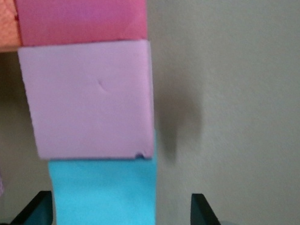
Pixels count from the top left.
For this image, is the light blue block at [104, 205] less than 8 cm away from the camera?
no

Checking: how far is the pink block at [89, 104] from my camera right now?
11.6 cm

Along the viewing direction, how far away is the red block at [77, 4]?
10.4 cm

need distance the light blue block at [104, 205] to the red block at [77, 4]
10.7 cm

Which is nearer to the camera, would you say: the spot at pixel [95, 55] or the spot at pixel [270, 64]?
the spot at pixel [95, 55]

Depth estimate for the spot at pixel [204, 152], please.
18.6 cm

